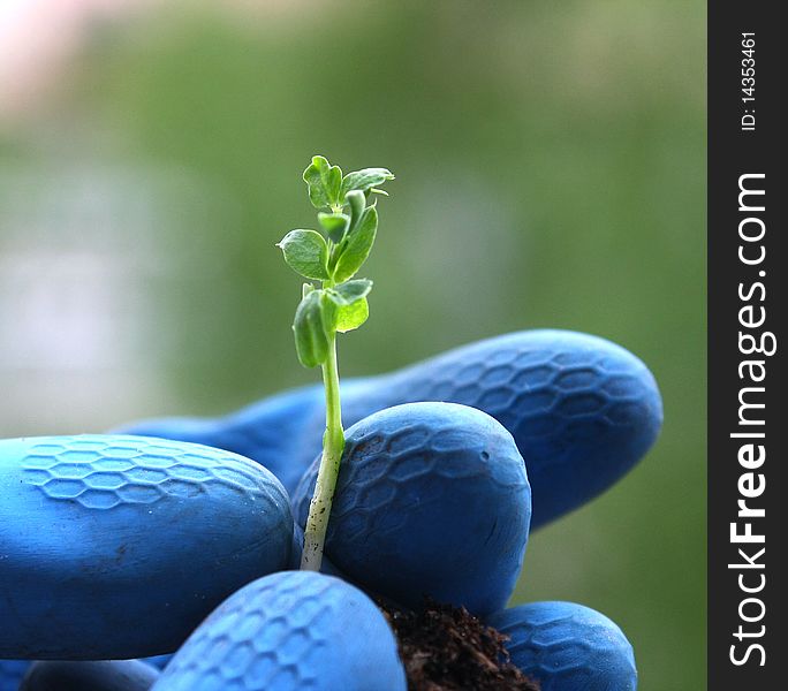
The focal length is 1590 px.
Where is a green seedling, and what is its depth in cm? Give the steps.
Pixel: (332, 308)
Edge pixels: (315, 570), (339, 169)
Span in pixels = √((339 − 315)² + (570 − 169)²) = 402 px
True span ≈ 4.9 cm
Depth = focal length × true span / span in pixels = 1590 × 4.9 / 402 = 19.4 cm
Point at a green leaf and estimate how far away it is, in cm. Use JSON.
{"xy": [311, 329], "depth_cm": 18.8}
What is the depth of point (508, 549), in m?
0.194
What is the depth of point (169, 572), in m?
0.190
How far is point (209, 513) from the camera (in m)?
0.192
